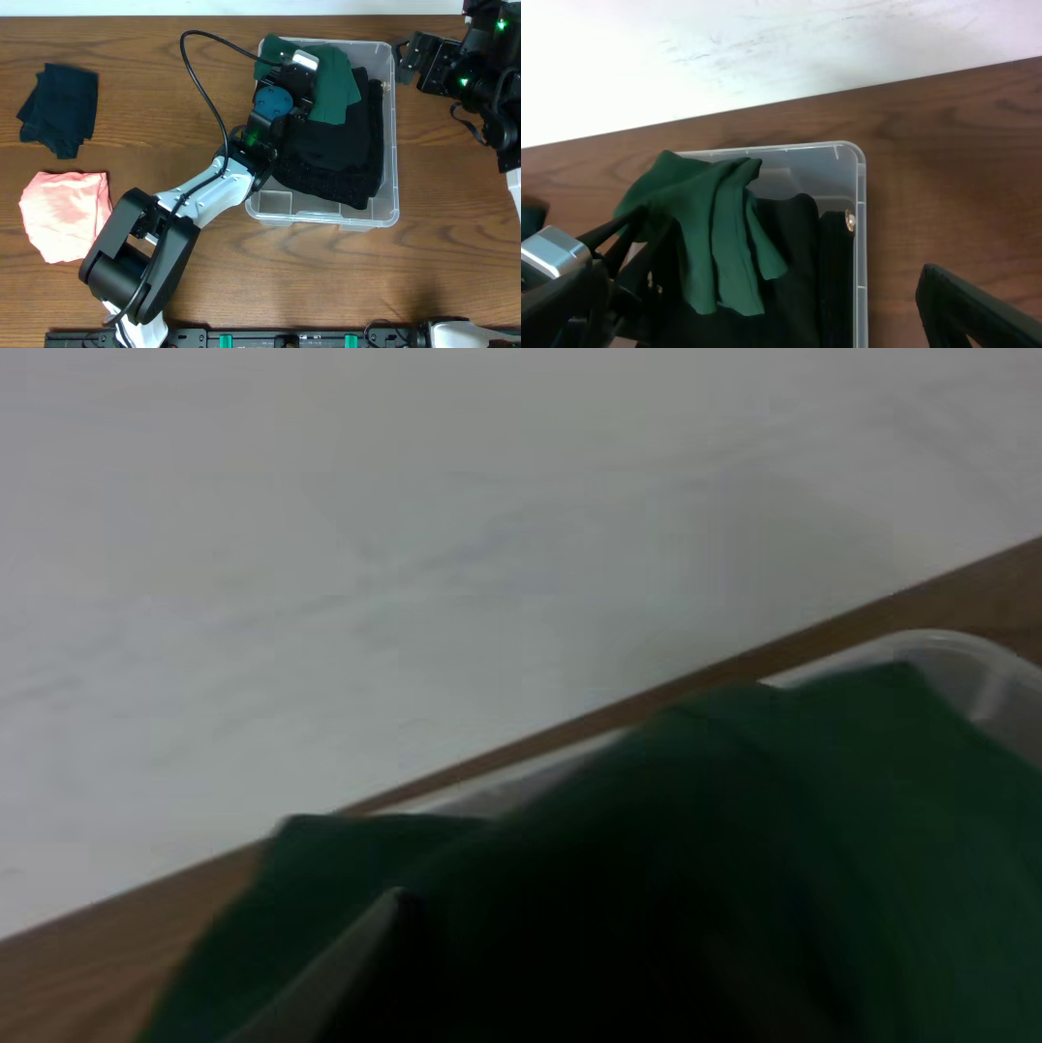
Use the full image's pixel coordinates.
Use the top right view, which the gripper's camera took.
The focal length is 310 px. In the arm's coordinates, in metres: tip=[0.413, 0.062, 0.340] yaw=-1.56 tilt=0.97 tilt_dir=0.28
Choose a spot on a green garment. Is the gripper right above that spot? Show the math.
Green garment: at (717, 232)
Going straight down, the gripper lands at: (853, 322)
Gap right in the picture: about -0.113 m
Gap up in the picture: about 0.077 m
Picture right, in the arm's axes = (cos(yaw), sin(yaw)) = (cos(-1.56), sin(-1.56)) = (0.011, -1.000)
Picture up, in the arm's axes = (-sin(yaw), cos(yaw)) = (1.000, 0.011)
Move = gap right * picture right + gap up * picture up = -0.113 * (0.011, -1.000) + 0.077 * (1.000, 0.011) = (0.076, 0.114) m
Goal = tip + move = (0.413, 0.062) + (0.076, 0.114) = (0.489, 0.176) m
Distance to move = sqrt(0.076^2 + 0.114^2) = 0.137 m
Lined up (within 0.02 m)? 0.137 >= 0.02, so no
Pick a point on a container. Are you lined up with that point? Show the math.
Container: at (860, 222)
Going straight down, the gripper lands at: (853, 322)
Gap right in the picture: about 0.019 m
Gap up in the picture: about 0.088 m
Picture right, in the arm's axes = (cos(yaw), sin(yaw)) = (cos(-1.56), sin(-1.56)) = (0.011, -1.000)
Picture up, in the arm's axes = (-sin(yaw), cos(yaw)) = (1.000, 0.011)
Move = gap right * picture right + gap up * picture up = 0.019 * (0.011, -1.000) + 0.088 * (1.000, 0.011) = (0.088, -0.018) m
Goal = tip + move = (0.413, 0.062) + (0.088, -0.018) = (0.501, 0.044) m
Distance to move = sqrt(0.088^2 + (-0.018)^2) = 0.090 m
Lined up (within 0.02 m)? 0.090 >= 0.02, so no
